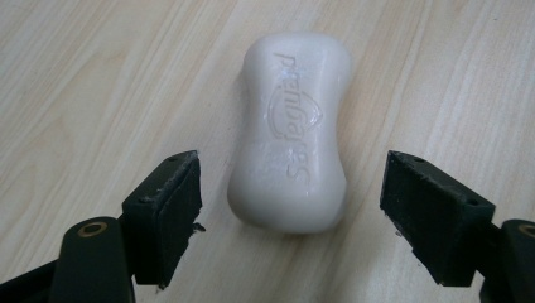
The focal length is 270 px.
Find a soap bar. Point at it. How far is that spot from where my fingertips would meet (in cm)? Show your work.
Where the fingertips would meet: pixel (290, 169), depth ≈ 11.4 cm
Soap bar: pixel (287, 184), depth ≈ 10.6 cm
Ahead = object depth − fingertip depth = 10.6 − 11.4 = -0.8 cm
Right of the fingertips ≈ -0.2 cm
Down from the fingertips ≈ 0.5 cm
Distance = √(ahead² + right² + down²) = √((-0.8)² + (-0.2)² + 0.5²) = 1.0 cm
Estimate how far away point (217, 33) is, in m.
0.162
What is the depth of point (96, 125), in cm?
15.7
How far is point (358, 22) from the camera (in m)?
0.154
